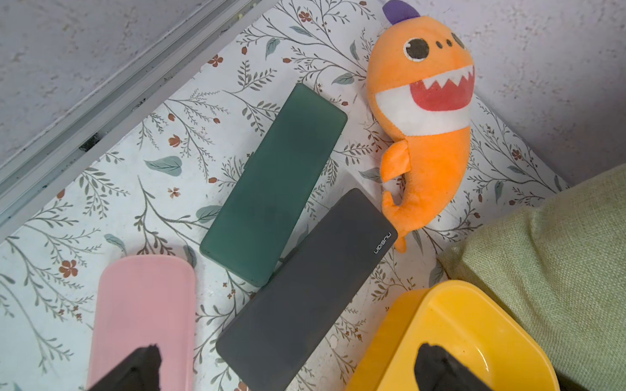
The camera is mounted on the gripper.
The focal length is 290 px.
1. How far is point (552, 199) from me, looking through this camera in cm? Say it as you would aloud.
Twenty-nine centimetres
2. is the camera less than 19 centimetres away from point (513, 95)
Nope
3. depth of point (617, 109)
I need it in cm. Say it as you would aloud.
Thirty-seven centimetres
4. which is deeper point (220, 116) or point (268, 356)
Point (220, 116)
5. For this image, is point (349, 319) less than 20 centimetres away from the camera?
Nope
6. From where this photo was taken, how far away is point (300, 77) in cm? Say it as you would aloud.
Thirty-three centimetres
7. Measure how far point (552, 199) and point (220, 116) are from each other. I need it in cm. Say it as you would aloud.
Thirty-four centimetres
